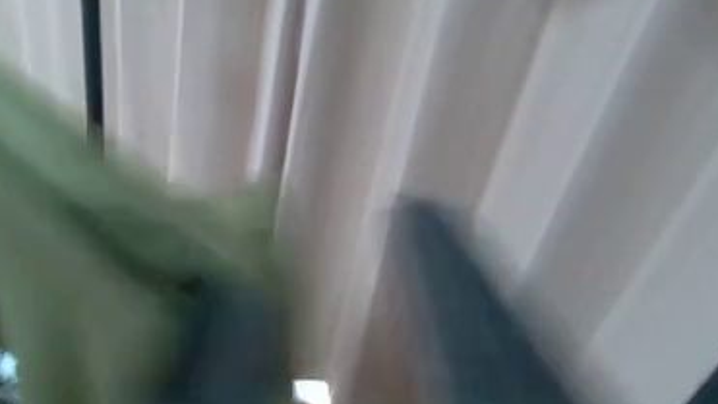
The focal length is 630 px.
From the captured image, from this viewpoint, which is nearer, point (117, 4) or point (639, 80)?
point (639, 80)

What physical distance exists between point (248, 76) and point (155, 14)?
0.204 meters

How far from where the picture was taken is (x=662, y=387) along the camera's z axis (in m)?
0.749

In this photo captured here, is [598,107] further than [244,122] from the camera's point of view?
No

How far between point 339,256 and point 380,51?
0.319 meters

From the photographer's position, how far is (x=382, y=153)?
2.709 ft

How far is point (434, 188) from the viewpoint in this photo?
2.559ft

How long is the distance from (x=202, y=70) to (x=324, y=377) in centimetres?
57.6

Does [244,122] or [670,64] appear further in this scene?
[244,122]

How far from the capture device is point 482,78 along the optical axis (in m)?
0.671

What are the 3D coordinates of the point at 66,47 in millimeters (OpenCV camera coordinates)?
(-493, -263, 1029)

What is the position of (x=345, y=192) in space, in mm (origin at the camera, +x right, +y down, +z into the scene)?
(-20, -13, 858)

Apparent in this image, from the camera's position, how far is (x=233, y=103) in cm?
87.6

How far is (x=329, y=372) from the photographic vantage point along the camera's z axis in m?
1.088

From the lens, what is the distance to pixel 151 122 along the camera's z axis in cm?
103.7

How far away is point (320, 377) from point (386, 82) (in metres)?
0.589

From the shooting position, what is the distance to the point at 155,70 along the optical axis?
0.979 metres

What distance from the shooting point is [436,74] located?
73.3cm

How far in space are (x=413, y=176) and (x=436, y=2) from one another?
208mm

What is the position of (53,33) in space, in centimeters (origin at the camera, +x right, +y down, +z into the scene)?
(-51.3, -28.4, 102.0)

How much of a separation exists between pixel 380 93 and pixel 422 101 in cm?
5.5
